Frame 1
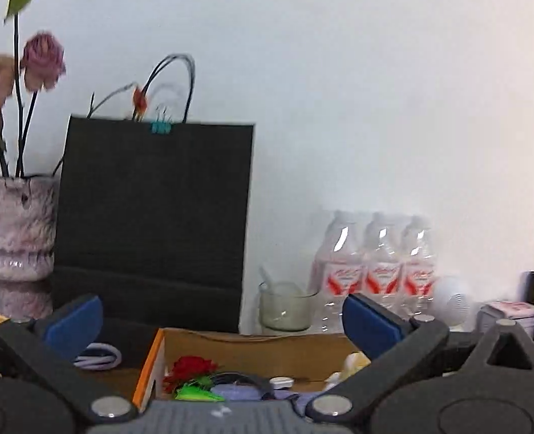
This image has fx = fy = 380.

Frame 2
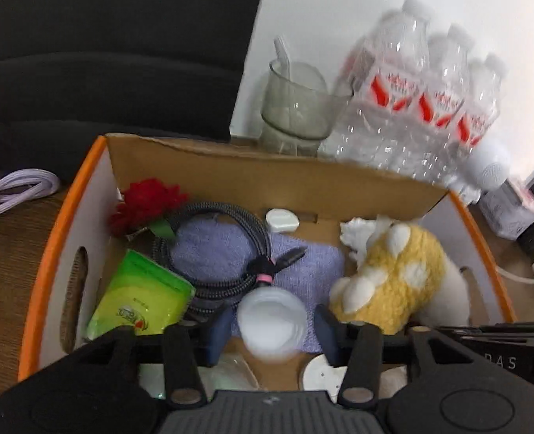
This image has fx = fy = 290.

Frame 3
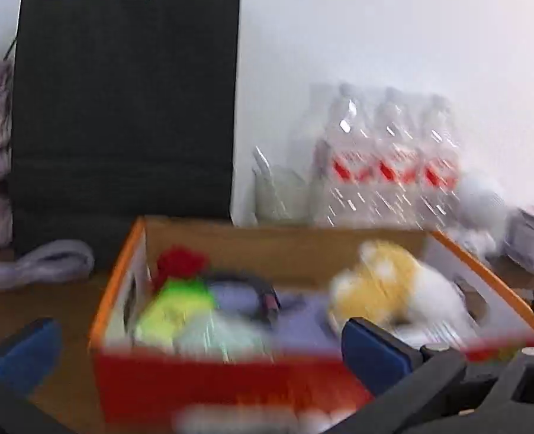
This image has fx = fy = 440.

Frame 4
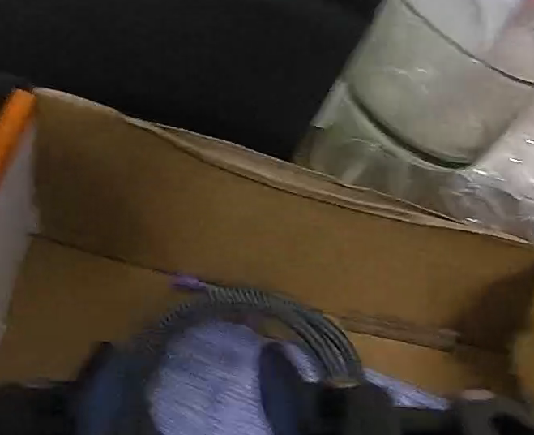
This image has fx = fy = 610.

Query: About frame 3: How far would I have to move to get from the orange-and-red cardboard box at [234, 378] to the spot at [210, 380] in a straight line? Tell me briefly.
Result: About 15 mm, straight-line.
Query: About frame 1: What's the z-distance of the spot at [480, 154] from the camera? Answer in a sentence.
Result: It's roughly 596 mm from the lens.
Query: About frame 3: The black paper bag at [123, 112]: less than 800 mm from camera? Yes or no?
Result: Yes
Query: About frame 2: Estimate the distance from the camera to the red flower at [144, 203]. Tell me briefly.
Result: 196 mm.
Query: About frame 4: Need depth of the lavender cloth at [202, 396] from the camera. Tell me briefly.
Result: Approximately 193 mm.
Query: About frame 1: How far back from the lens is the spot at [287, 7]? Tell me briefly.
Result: Depth: 546 mm.
